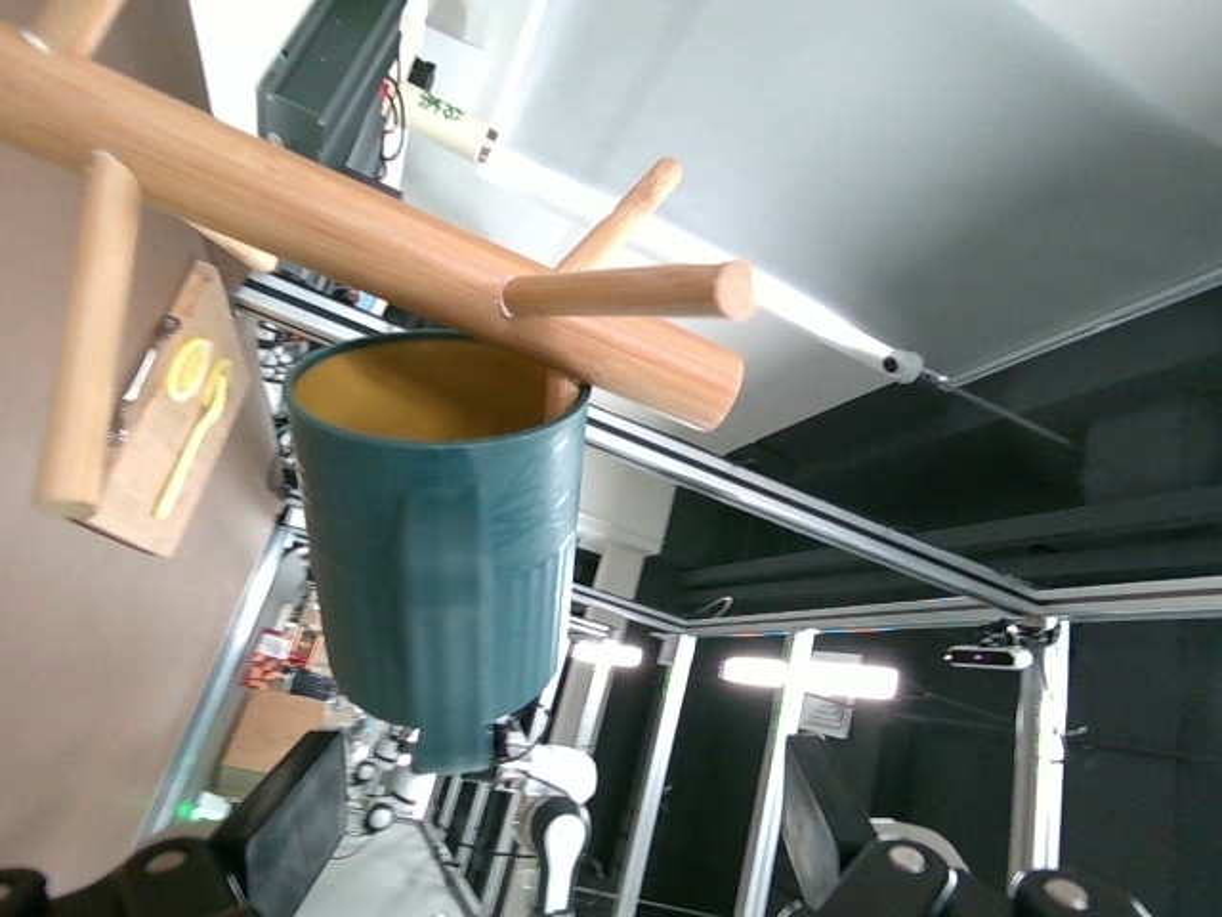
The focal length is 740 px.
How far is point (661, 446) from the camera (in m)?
0.915
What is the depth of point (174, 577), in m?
1.028
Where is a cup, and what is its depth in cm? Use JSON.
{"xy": [434, 547], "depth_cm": 17.1}
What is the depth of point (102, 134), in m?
0.157
